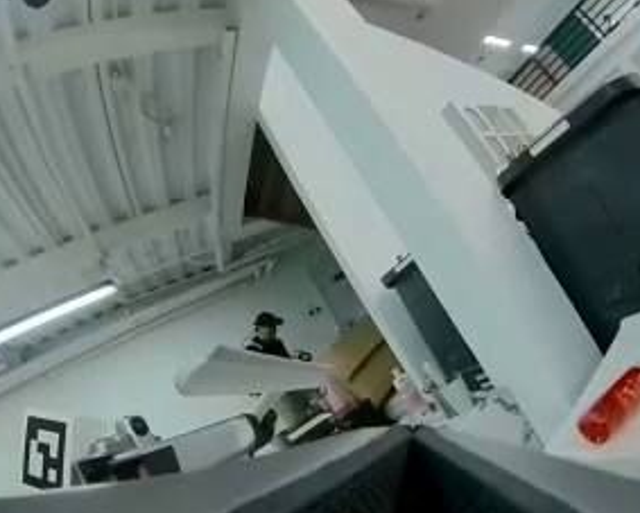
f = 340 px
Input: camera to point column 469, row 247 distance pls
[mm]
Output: 760
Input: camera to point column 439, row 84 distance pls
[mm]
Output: 2492
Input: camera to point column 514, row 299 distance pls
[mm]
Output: 726
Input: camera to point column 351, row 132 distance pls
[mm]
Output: 998
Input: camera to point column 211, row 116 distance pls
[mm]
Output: 2401
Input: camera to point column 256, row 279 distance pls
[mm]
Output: 4727
